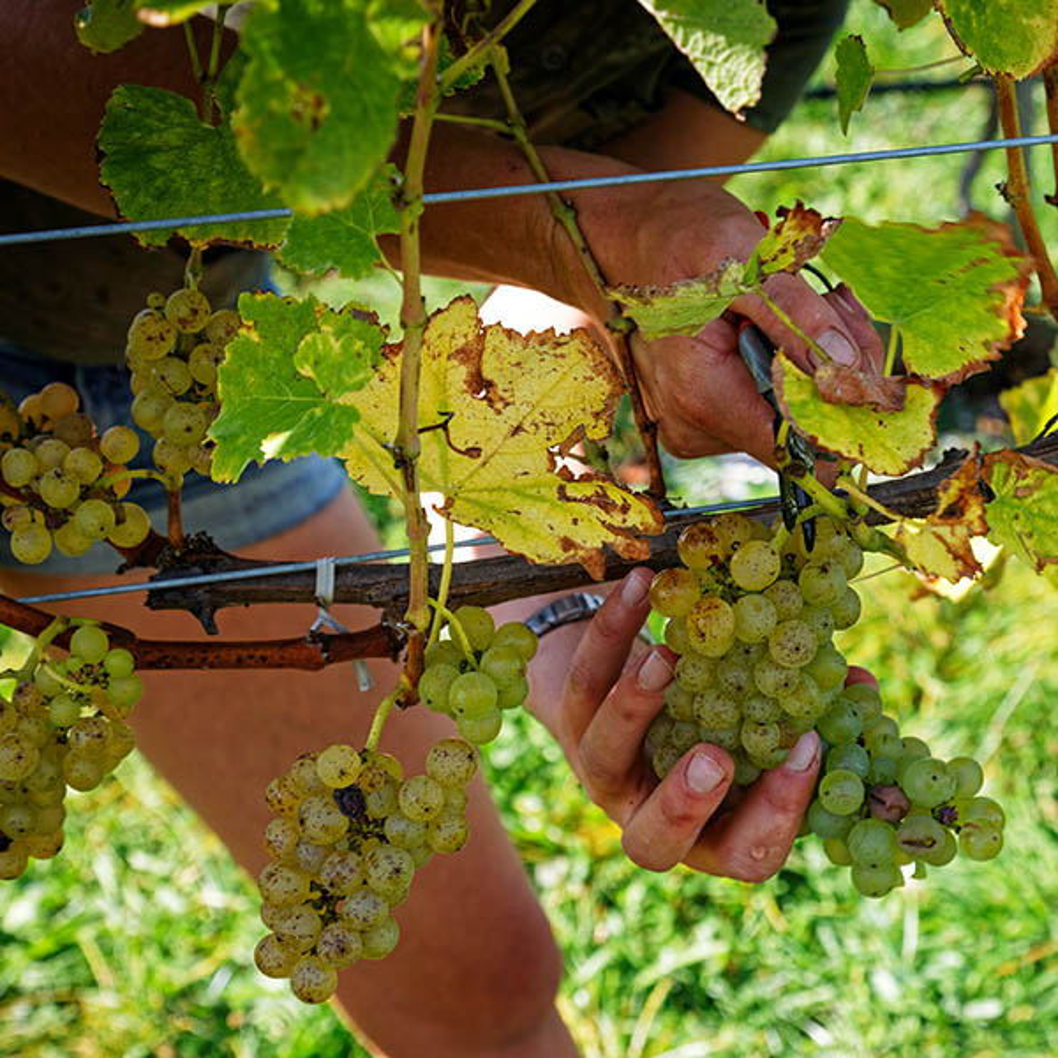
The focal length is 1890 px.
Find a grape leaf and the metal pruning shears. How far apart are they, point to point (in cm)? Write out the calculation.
Grape leaf: at (506, 438), depth: about 52.2 cm
Metal pruning shears: at (794, 439), depth: about 53.9 cm
Offset across the image: about 8.2 cm
Depth offset = 53.9 - 52.2 = 1.7 cm
Straight-line distance = sqrt(offset across the image^2 + depth offset^2) = sqrt(8.2^2 + 1.7^2) = 8.4 cm
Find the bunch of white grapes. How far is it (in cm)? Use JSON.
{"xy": [797, 692], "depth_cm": 55.7}
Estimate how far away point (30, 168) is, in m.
0.63
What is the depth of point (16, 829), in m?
0.56
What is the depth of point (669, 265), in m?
0.59
